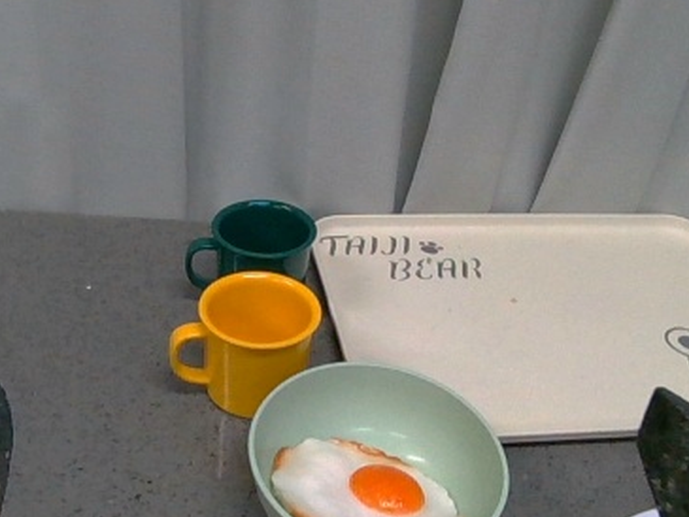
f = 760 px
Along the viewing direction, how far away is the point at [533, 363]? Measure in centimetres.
~57.0 centimetres
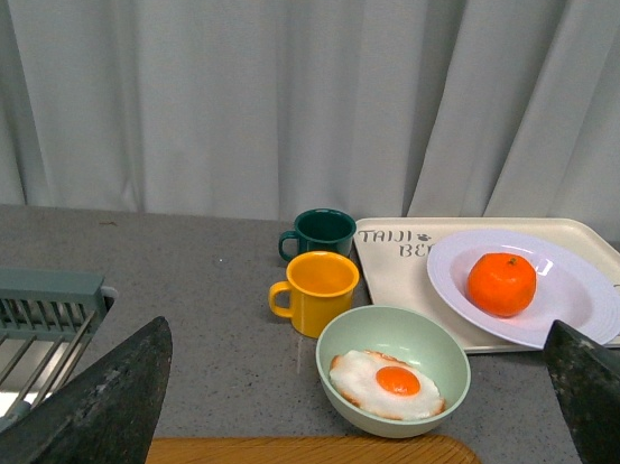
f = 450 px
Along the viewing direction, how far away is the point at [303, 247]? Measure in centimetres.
~54.0 centimetres
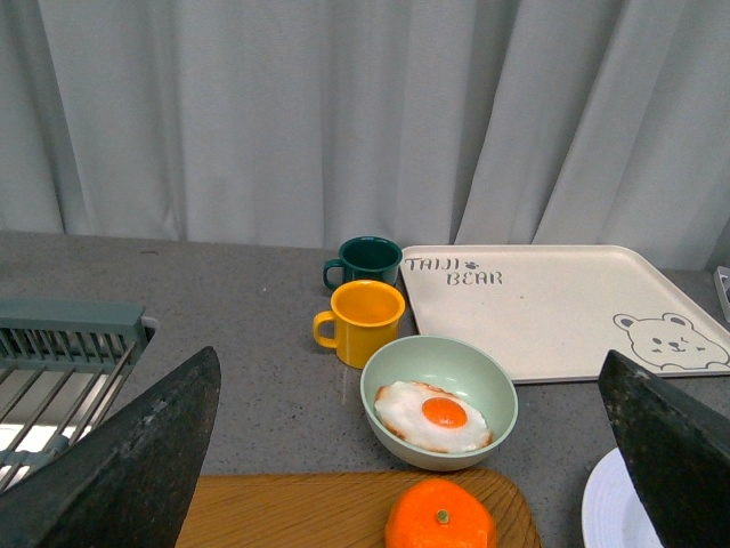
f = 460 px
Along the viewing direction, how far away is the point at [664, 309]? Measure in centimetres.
~60.9 centimetres
